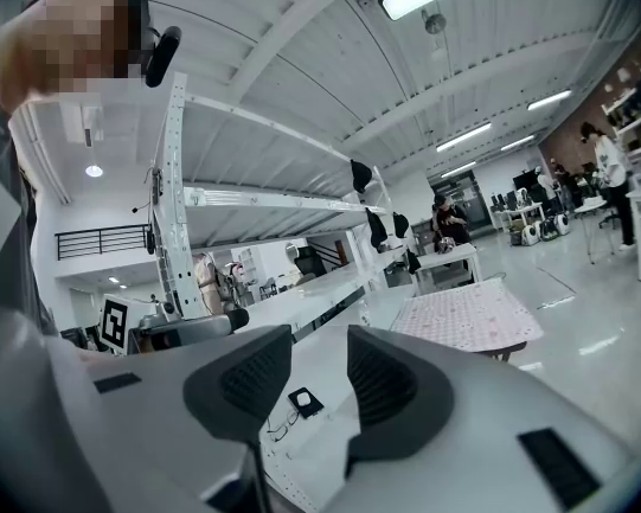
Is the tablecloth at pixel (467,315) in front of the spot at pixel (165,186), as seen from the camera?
No

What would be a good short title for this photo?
Gripper's View of a Busy Workshop

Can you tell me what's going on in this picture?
A dark-tipped gripper is held over a white surface with a small black item on it, in a bright, white-walled workspace with metal shelving, tables and a few people in the background.

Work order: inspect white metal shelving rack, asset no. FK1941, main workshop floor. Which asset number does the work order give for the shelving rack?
The asset number for the shelving rack is FK1941.

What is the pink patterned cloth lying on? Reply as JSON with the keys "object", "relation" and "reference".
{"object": "pink patterned cloth", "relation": "on", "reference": "table"}

